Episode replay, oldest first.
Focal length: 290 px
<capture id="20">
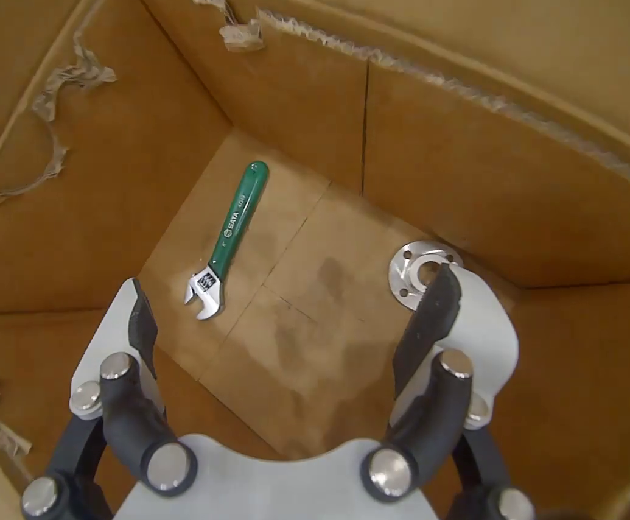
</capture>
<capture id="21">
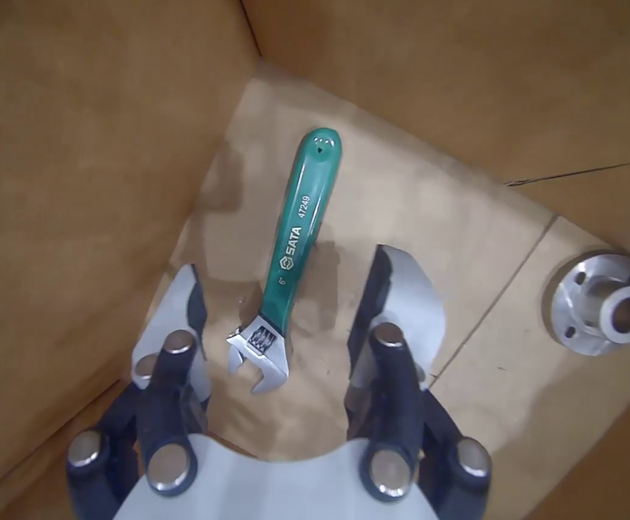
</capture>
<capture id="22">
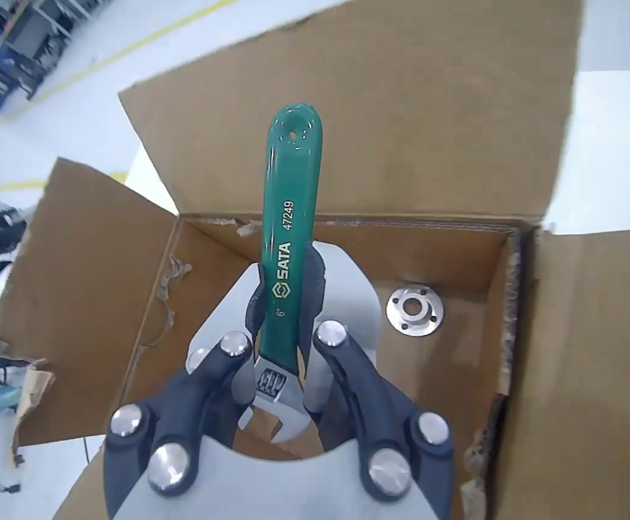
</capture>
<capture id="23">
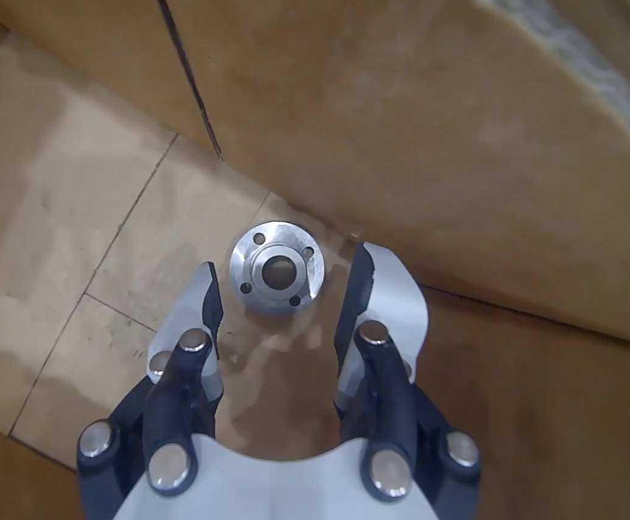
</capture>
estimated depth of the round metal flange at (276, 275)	16.5cm
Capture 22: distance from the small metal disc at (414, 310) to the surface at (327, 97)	23.7cm
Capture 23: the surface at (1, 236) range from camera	14.7cm
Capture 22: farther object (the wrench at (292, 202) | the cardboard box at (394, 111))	the cardboard box
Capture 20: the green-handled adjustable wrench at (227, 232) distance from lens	26.0cm
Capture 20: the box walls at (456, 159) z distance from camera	13.4cm
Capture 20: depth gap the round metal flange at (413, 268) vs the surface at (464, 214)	5.9cm
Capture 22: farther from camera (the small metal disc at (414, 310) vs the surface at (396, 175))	the small metal disc at (414, 310)
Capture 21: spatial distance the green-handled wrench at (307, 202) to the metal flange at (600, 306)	15.6cm
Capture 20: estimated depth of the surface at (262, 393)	25.0cm
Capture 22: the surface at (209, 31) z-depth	199.7cm
